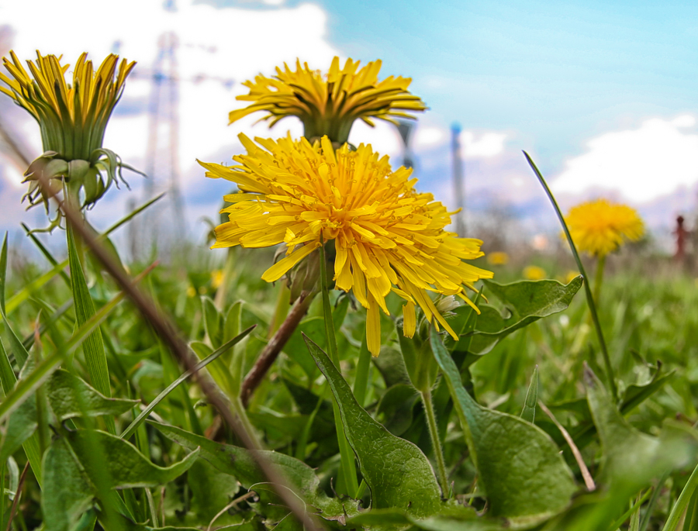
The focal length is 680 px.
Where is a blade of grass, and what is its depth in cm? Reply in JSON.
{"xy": [335, 358], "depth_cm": 8.7}
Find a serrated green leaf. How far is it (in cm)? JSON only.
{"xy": [255, 475], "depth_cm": 9.0}
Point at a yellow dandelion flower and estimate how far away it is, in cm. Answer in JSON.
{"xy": [351, 221], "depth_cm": 9.6}
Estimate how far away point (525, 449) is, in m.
0.07
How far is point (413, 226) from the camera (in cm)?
9.5
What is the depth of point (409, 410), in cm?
11.1
